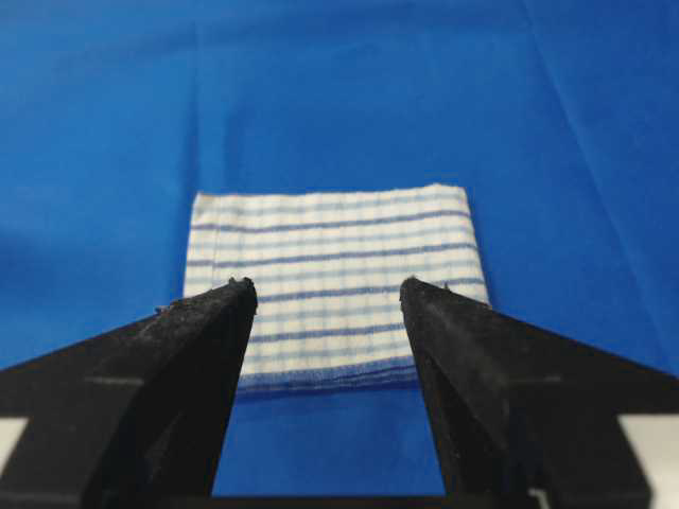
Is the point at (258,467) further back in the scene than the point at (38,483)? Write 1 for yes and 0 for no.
1

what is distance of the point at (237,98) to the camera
52 centimeters

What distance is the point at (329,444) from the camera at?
36 centimeters

